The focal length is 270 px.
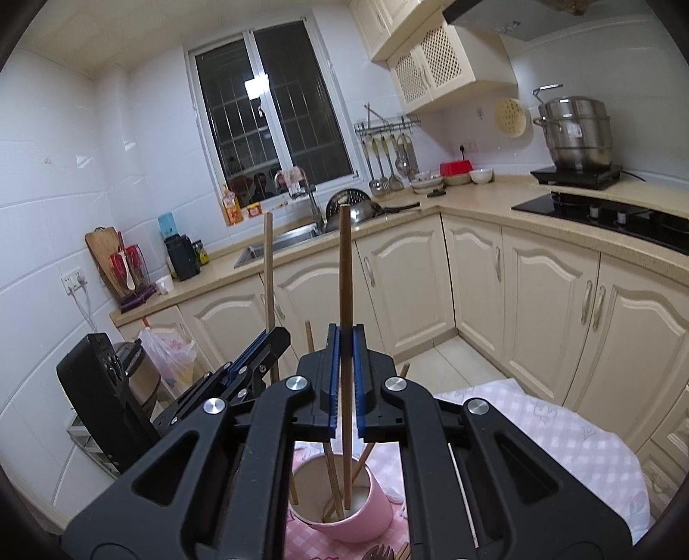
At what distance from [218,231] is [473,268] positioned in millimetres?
1437

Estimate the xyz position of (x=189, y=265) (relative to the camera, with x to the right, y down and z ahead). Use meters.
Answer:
(-0.827, 0.002, 1.222)

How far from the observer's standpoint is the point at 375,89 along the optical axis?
148.6 centimetres

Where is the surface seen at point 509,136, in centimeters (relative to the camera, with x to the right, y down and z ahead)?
(89.2, -70.7, 114.3)

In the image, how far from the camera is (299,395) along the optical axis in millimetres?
73

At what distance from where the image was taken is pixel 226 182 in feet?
5.006

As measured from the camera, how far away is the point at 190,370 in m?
1.024

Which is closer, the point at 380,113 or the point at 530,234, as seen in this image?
the point at 530,234

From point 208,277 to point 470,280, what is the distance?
122.1 cm

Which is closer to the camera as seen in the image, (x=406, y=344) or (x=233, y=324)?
(x=233, y=324)

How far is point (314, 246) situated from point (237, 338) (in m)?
0.559

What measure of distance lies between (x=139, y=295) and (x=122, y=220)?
494 millimetres

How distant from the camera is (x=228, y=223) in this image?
60.24 inches

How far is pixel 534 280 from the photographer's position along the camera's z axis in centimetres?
72.2

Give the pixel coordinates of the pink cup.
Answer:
[345,513]

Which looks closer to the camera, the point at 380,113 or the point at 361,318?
the point at 361,318

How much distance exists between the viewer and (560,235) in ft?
1.821

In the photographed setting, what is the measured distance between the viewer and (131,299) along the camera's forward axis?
1033 millimetres
